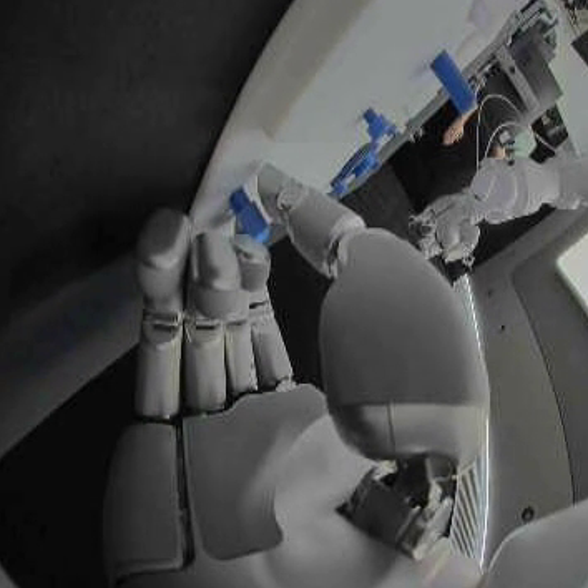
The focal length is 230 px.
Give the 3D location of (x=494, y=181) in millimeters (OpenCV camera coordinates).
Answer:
(347, -143, 272)

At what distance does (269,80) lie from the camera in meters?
0.060

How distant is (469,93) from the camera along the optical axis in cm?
9.5

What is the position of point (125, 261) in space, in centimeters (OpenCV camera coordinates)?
(-8.4, -1.1, 9.3)

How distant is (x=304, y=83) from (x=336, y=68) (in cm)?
1.2

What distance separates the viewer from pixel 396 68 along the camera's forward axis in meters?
0.082

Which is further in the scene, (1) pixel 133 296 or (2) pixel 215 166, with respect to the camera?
(1) pixel 133 296

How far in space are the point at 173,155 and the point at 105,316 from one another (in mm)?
106

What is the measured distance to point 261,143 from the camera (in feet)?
0.305

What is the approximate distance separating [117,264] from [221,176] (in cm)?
6.3

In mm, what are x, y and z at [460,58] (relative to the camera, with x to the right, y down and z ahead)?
(195, -210, 154)

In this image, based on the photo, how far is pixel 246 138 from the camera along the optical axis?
0.268 ft

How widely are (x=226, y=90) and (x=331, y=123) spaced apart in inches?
2.09

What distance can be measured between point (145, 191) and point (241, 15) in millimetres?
60

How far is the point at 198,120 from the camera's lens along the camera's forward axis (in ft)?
0.206

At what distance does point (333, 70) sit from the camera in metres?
0.057

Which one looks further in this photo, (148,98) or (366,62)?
(366,62)

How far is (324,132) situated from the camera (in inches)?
3.72

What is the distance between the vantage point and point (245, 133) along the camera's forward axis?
0.257 ft

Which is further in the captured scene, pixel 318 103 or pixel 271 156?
pixel 271 156

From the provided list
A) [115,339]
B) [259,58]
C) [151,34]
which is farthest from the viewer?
[115,339]

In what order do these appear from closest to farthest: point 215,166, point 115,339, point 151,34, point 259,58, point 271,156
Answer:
point 151,34 < point 259,58 < point 215,166 < point 271,156 < point 115,339

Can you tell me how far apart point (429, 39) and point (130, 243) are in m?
0.170
